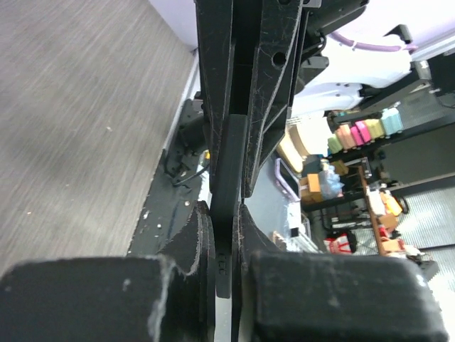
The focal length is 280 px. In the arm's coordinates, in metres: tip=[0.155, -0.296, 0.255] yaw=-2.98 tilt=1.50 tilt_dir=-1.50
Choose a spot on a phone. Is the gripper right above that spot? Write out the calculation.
Phone: at (229, 160)
Going straight down, the gripper lands at: (28, 273)
Error right in the image ~ -0.022 m (measured in the arm's xy plane; from this camera angle, the point appears right of the landing spot)
Error up in the image ~ 0.009 m
Image right, in the arm's axes = (cos(yaw), sin(yaw)) = (cos(-2.98), sin(-2.98)) = (-0.987, -0.161)
Image up, in the arm's axes = (-sin(yaw), cos(yaw)) = (0.161, -0.987)
Move = error right * image right + error up * image up = -0.022 * (-0.987, -0.161) + 0.009 * (0.161, -0.987) = (0.023, -0.005) m
New position = tip + move = (0.155, -0.296) + (0.023, -0.005) = (0.178, -0.301) m
Length of the move = sqrt(0.023**2 + (-0.005)**2) = 0.024 m
Lined up (within 0.02 m)? 0.024 >= 0.02, so no
